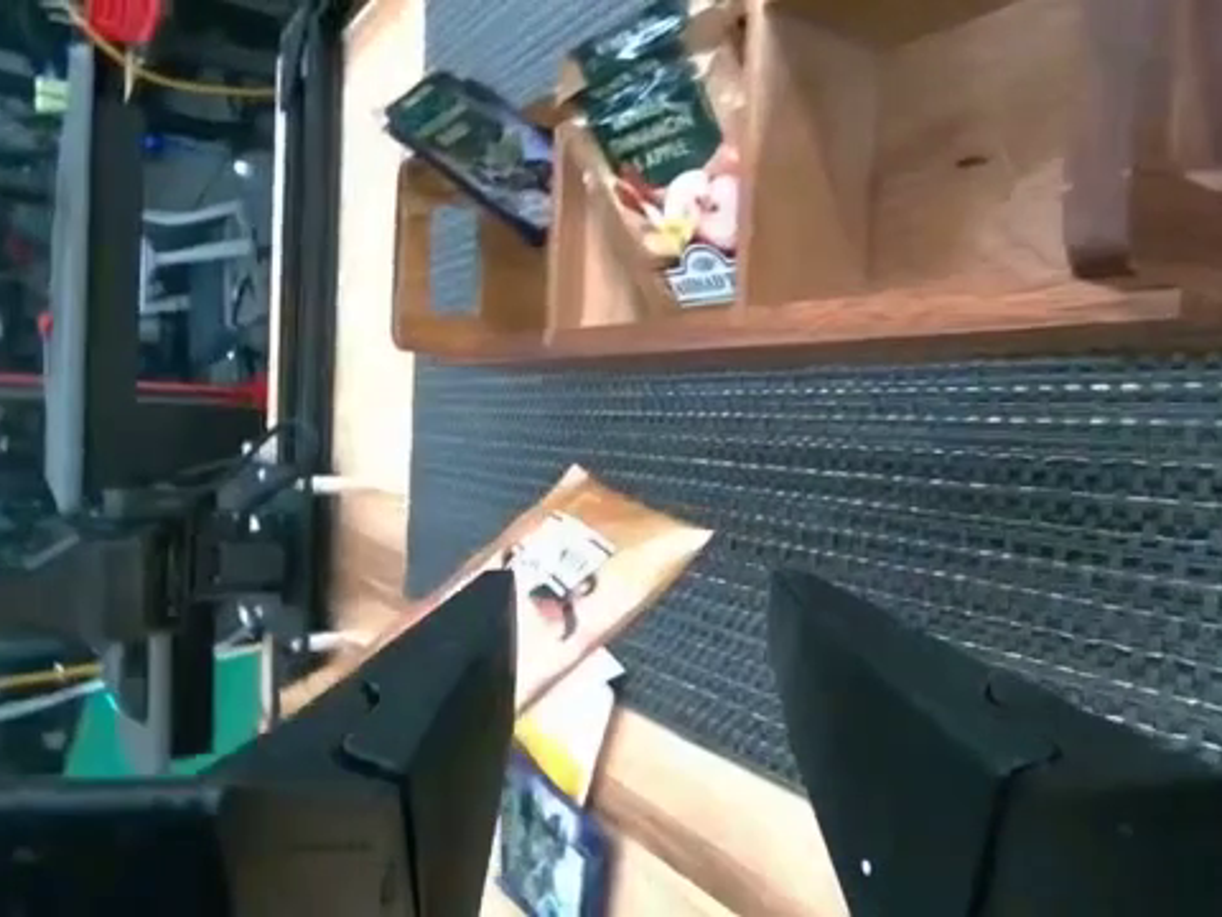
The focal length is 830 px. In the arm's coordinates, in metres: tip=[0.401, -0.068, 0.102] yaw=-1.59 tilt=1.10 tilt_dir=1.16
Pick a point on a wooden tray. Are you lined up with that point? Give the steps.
Wooden tray: at (1029, 161)
Going straight down, the gripper lands at: (1102, 554)
Gap right in the image ≈ -0.009 m
Gap up in the image ≈ 0.078 m
Image right, in the arm's axes = (cos(yaw), sin(yaw)) = (cos(-1.59), sin(-1.59)) = (-0.019, -1.000)
Image up, in the arm's axes = (-sin(yaw), cos(yaw)) = (1.000, -0.019)
Move = gap right × image right + gap up × image up = -0.009 × (-0.019, -1.000) + 0.078 × (1.000, -0.019) = (0.078, 0.008) m
New position = tip + move = (0.401, -0.068) + (0.078, 0.008) = (0.479, -0.060) m
Distance to move = √(0.078² + 0.008²) = 0.078 m
Lined up (within 0.02 m)? 0.078 ≥ 0.02, so no
